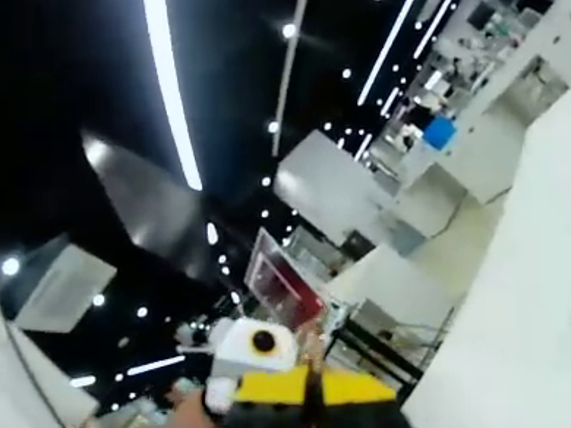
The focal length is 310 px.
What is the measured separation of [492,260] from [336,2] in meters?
3.734

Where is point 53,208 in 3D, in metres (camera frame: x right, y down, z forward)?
(-2.053, -0.081, 2.132)

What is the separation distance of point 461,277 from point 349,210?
259.6 centimetres

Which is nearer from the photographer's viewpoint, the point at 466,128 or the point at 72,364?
the point at 466,128

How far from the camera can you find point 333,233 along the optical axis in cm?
490.6

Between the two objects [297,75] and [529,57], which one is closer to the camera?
[529,57]

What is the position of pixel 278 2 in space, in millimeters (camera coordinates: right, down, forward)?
(-118, -2096, 2512)

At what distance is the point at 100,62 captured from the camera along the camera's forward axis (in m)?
1.720

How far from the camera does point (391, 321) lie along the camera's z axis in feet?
6.176

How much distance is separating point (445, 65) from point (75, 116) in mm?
5538

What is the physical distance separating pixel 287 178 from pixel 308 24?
97.21 inches

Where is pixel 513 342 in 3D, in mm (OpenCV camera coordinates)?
(318, 178, 315)

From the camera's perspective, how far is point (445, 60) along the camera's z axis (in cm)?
450.7

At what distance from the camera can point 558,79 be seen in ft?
7.327

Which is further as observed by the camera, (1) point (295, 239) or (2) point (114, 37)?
(1) point (295, 239)

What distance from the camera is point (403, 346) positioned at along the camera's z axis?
193.6cm

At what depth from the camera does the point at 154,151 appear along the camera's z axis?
9.170 ft

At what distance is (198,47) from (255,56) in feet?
2.571

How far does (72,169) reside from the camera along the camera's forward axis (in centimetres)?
210.7

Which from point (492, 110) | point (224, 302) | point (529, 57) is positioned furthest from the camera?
point (224, 302)

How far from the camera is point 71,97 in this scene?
170.6 cm

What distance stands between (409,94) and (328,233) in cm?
292.6

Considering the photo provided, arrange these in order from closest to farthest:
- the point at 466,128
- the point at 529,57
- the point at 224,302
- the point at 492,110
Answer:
the point at 529,57 → the point at 492,110 → the point at 466,128 → the point at 224,302
